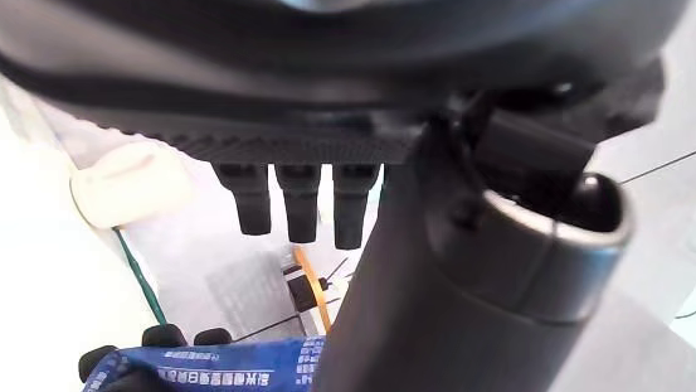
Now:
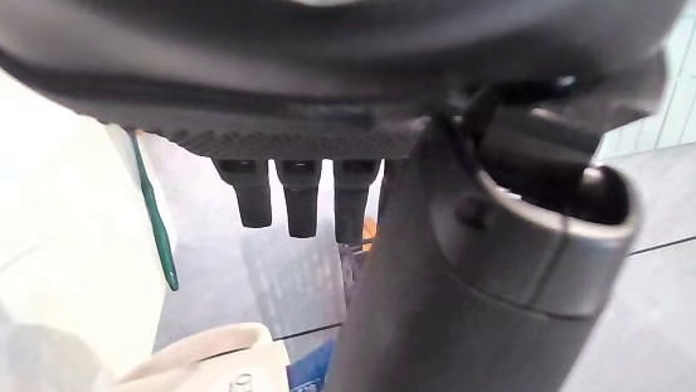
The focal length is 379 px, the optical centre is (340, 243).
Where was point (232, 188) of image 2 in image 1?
on the gripper
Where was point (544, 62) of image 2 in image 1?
on the gripper
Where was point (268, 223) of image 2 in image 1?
on the gripper
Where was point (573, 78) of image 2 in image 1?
on the gripper
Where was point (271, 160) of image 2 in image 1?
on the gripper
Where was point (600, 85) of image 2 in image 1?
on the gripper
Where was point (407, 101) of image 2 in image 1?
on the gripper
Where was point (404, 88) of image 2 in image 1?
on the gripper
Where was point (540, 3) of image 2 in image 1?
on the gripper
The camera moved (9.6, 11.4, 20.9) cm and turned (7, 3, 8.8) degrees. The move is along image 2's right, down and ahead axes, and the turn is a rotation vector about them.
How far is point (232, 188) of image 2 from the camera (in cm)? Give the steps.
In image 1: it moves with the camera, so can't triangulate
Estimated depth ≈ 5.3 cm
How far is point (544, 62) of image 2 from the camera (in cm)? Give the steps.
In image 1: it moves with the camera, so can't triangulate
Estimated depth ≈ 5.0 cm
